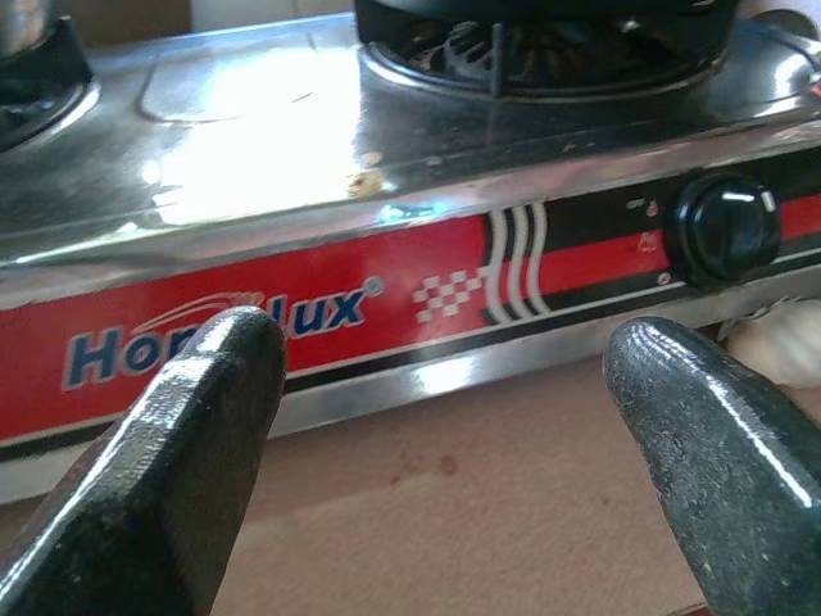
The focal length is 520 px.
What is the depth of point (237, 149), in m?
0.24
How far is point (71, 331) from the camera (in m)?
0.18
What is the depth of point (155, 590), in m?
0.06
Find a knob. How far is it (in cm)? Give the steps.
Position in the image: (727, 227)
Opposite edges: (709, 175), (735, 279)
Span in pixels = √((735 − 709)² + (279 − 175)²) = 107 px
Real span ≈ 4.7 cm
Depth = focal length × real span ÷ span in pixels = 520 × 4.7 ÷ 107 = 22.8 cm
